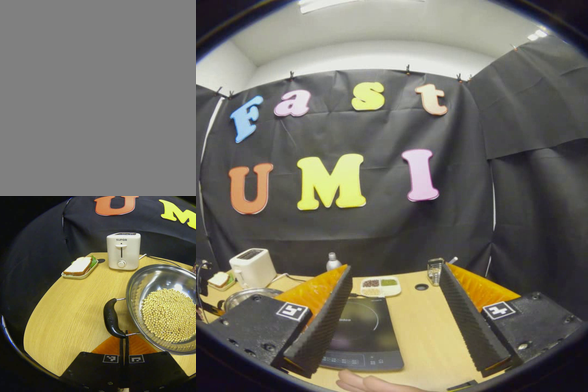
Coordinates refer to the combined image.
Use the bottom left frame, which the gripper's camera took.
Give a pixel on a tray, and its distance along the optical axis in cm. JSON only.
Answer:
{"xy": [78, 277], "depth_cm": 32.1}

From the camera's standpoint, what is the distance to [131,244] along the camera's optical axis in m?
0.22

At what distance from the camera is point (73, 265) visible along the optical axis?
1.149 feet

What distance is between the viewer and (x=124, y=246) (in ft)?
0.75

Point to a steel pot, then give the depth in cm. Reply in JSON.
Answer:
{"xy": [162, 277], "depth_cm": 20.0}

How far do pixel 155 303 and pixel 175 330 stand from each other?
9.7cm

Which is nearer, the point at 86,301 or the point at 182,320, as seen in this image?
the point at 182,320

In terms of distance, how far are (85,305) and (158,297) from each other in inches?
8.00

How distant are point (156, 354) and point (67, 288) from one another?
325mm

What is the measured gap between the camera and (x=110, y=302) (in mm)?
144

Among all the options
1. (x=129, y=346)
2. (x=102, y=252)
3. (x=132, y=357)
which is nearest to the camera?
(x=132, y=357)

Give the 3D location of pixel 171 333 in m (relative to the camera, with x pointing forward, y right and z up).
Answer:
(0.121, 0.151, -0.103)

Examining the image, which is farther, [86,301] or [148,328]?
[86,301]

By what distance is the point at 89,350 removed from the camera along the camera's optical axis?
6.01 inches

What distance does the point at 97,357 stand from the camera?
6.5cm

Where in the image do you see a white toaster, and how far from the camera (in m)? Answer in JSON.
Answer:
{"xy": [123, 251], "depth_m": 0.250}

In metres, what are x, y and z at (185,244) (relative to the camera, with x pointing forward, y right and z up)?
(0.262, 0.541, 0.412)

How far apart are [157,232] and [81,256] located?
59.4 cm

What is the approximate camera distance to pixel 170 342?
0.11 meters

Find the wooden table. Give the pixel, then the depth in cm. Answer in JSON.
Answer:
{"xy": [70, 310], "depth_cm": 24.1}

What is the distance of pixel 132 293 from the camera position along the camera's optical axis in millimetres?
166
